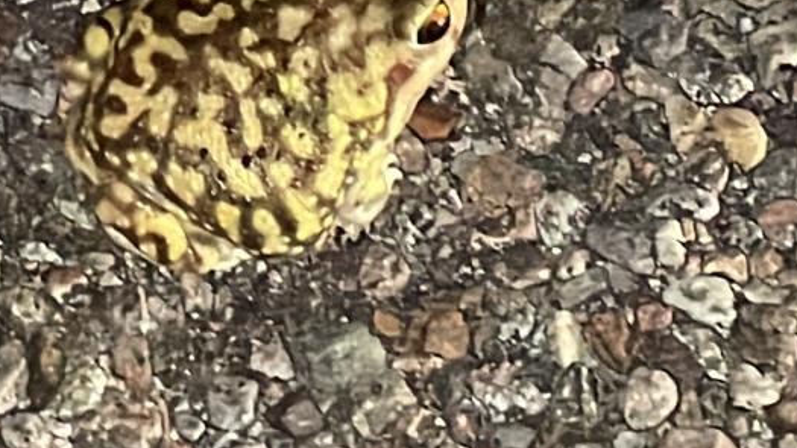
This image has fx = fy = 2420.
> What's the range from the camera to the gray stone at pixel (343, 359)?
The depth is 14.6 inches.
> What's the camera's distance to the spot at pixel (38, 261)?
14.7 inches from the camera.
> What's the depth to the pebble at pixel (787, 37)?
Around 14.6 inches.
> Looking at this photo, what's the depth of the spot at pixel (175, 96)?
Looks like 14.0 inches.
